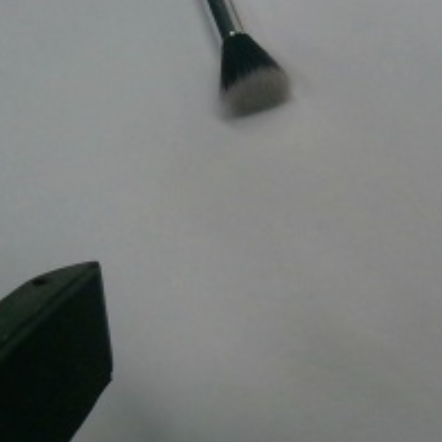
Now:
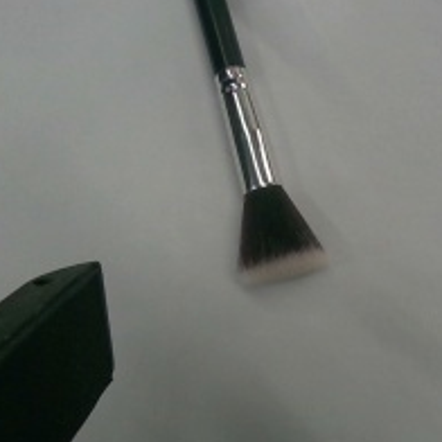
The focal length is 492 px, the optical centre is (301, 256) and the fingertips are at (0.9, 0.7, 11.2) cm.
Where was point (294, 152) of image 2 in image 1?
[261, 16]
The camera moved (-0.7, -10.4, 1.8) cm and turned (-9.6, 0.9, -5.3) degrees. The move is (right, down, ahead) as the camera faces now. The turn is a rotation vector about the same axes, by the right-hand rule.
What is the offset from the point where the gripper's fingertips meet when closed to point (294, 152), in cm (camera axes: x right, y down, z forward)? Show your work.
Match in image 1: (261, 16)
Lens distortion: small
Corrected for the turn = (261, 16) rotated by (9.6, -0.9, 5.3) degrees = (277, -100)
Parallax in y = -100 - 152 = -252 px
Pixels from centre = -100 - 256 = -356 px
Depth = (focal length * move down - pixels from centre * move ahead) / parallax = (492 * (-10.4) - (-356) * 1.8) / (-252) = (-5116.8 - (-640.8)) / (-252) = -4476 / (-252) = 17.8 cm
Right of the camera = (x - centre x) * depth / focal length = (294 - 301) * 17.8 / 492 = -0.3 cm
Down from the camera = (y - centre y) * depth / focal length = (152 - 256) * 17.8 / 492 = -3.8 cm
Offset = (right, down, depth) - fingertips = (-0.3, -3.8, 17.8) - (0.9, 0.7, 11.2) = (-1.2, -4.5, 6.6) cm
Is that point where the fingertips would close? no
